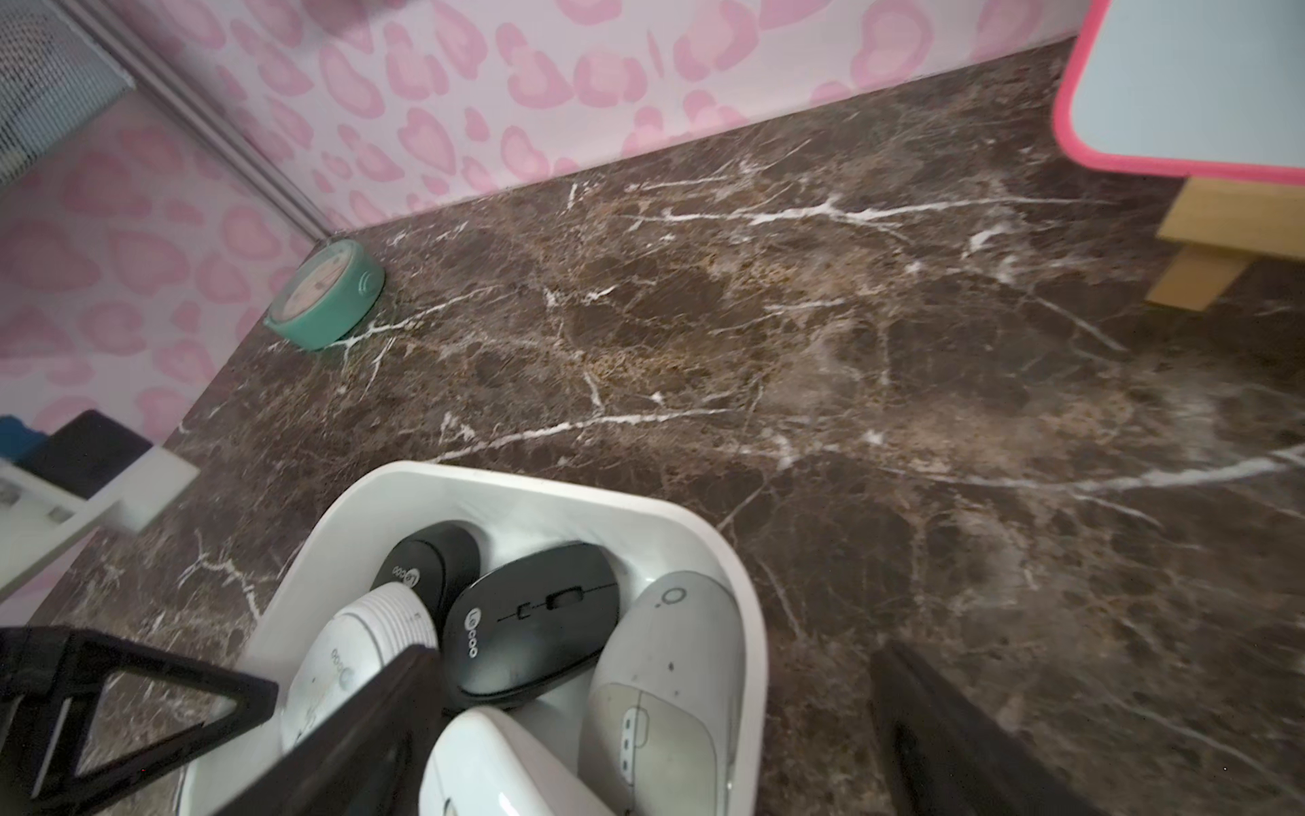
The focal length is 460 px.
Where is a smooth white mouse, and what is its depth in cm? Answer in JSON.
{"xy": [659, 729], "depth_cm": 15.7}
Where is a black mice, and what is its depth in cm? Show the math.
Pixel: (532, 621)
Edges: (496, 570), (554, 686)
Size in pixels = sqrt((554 - 496)^2 + (686 - 570)^2) = 130 px
Real size ≈ 6.1 cm
Distance = focal length * real size / size in pixels = 460 * 6.1 / 130 = 21.6 cm
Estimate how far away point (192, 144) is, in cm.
58.9
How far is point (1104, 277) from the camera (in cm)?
22.0
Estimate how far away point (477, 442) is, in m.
0.335
